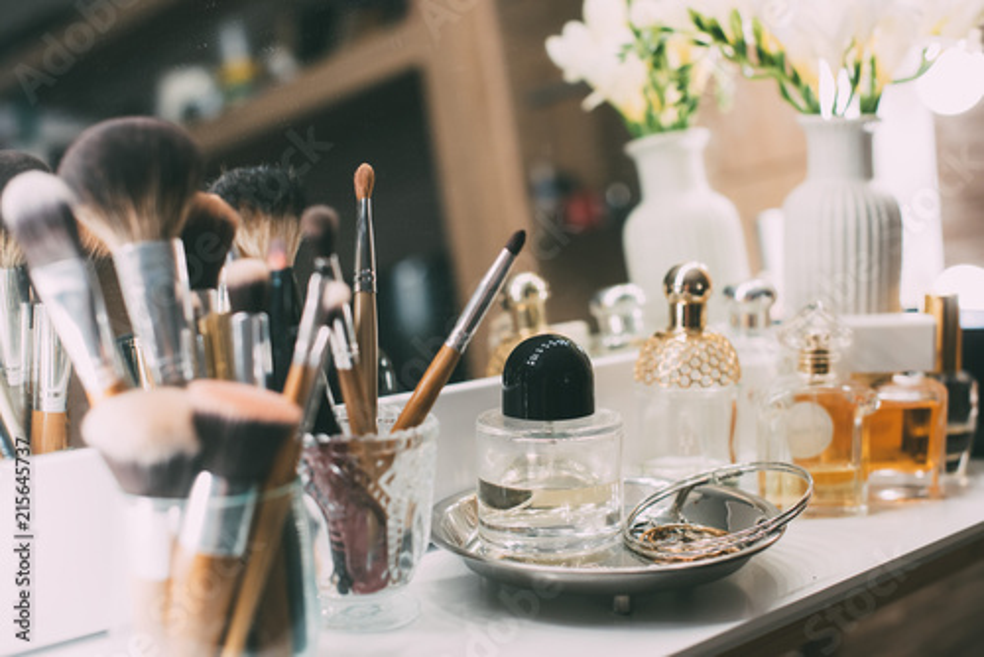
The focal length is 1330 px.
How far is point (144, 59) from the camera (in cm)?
64.9
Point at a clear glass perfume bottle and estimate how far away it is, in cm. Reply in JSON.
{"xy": [683, 388], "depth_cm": 74.2}
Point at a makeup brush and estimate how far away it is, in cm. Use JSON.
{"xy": [142, 227], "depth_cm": 51.2}
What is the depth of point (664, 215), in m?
0.859
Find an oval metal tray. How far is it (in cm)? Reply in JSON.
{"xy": [589, 567], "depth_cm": 60.5}
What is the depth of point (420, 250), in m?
0.752
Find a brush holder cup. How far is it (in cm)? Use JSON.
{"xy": [370, 520], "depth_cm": 57.1}
